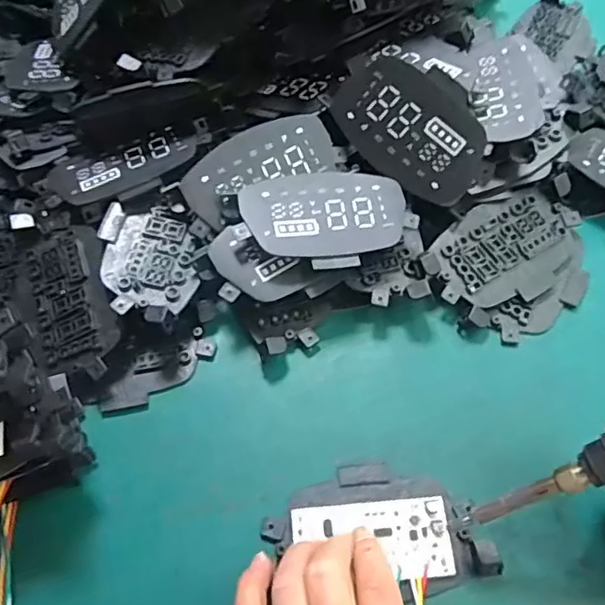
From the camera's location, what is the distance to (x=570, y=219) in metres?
0.39

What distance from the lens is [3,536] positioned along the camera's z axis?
0.971 feet

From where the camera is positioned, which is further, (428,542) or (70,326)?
(70,326)

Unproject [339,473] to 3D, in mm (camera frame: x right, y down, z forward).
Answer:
(21, 97, 320)

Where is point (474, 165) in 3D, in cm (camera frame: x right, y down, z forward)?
(10.8, -8.6, 35.3)

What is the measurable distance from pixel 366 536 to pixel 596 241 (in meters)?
0.25

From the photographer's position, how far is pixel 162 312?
1.072 ft

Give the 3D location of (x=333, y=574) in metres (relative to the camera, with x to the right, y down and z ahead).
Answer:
(0.014, 0.120, 0.249)

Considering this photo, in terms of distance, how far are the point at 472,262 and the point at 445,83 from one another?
11.3 centimetres

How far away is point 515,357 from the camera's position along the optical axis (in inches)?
13.84

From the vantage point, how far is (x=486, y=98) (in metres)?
0.39

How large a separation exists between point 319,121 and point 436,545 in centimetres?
26.9

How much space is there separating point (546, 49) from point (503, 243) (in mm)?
231

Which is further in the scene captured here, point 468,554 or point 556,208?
point 556,208

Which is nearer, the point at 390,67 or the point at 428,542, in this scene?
the point at 428,542

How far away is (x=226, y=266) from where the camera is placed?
34.2cm

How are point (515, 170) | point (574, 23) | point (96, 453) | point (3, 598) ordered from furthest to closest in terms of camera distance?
1. point (574, 23)
2. point (515, 170)
3. point (96, 453)
4. point (3, 598)

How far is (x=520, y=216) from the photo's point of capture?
14.93 inches

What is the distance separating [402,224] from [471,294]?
0.207ft

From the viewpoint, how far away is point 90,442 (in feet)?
1.08

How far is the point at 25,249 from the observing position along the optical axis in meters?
0.37

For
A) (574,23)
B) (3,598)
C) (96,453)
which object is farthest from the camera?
(574,23)

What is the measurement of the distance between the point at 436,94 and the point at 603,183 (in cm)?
13.6
